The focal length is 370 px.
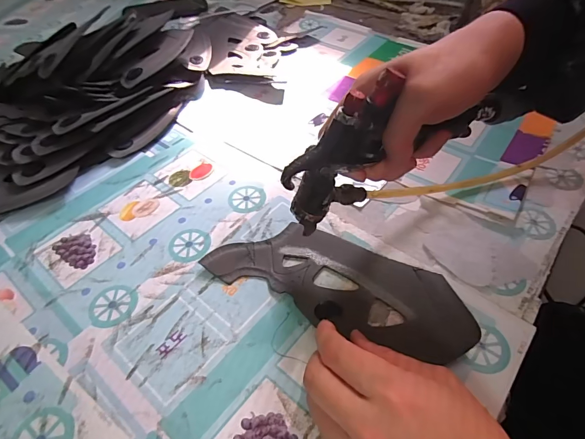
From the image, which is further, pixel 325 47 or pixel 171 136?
pixel 325 47

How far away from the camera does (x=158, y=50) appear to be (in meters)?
0.522

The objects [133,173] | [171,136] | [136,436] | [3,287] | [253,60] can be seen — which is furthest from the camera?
[253,60]

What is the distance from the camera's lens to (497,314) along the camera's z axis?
0.977 ft

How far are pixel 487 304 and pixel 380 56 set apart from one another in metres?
0.469

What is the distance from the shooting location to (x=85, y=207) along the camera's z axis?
406 mm

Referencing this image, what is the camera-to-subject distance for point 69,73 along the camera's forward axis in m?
0.493

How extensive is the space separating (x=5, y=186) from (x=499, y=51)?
0.493 meters

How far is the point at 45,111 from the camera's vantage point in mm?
478

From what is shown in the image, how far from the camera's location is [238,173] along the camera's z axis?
428 millimetres

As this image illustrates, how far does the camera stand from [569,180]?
1.293ft

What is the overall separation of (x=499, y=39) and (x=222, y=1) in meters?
0.750

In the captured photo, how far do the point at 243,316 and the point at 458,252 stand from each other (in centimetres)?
20.5

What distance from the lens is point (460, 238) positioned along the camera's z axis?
34.8cm

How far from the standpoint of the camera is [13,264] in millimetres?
362

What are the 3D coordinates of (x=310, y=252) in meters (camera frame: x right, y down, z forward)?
(0.018, 0.031, 0.347)

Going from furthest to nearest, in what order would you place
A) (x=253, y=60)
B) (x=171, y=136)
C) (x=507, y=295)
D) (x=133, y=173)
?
(x=253, y=60)
(x=171, y=136)
(x=133, y=173)
(x=507, y=295)

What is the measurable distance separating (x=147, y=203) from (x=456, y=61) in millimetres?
327

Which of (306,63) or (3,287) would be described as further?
(306,63)

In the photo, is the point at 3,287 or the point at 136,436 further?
the point at 3,287

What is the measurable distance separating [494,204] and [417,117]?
190 millimetres

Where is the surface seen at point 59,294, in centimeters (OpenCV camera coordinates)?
(-20.9, 6.8, 33.7)

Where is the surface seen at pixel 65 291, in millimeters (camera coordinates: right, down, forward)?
(-205, 65, 338)
